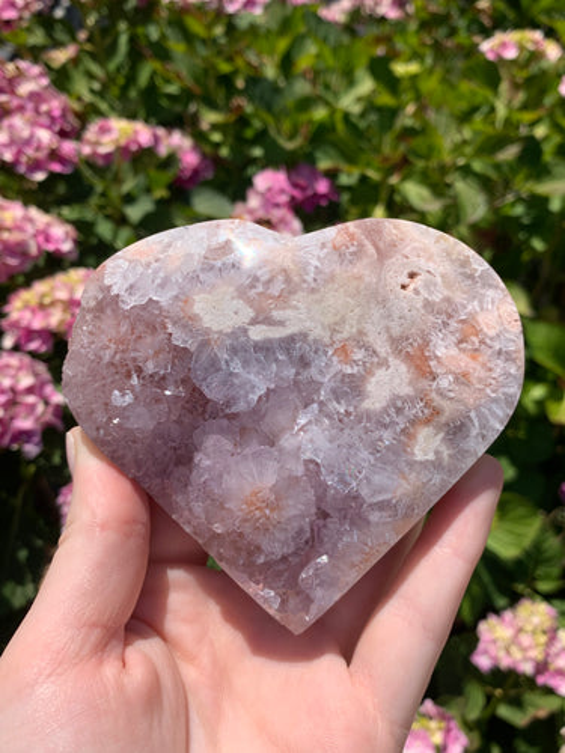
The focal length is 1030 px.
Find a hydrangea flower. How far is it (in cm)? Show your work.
Location: (142, 139)
Endpoints: (83, 133), (211, 163)
Apparent size = sqrt((211 - 83)**2 + (163 - 133)**2) = 131 px
Physical size ~ 13.5 cm
Distance from the camera = focal length * physical size / apparent size = 1030 * 13.5 / 131 = 106.1 cm
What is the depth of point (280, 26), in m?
1.18
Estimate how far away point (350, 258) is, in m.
0.77
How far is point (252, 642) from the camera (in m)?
0.78
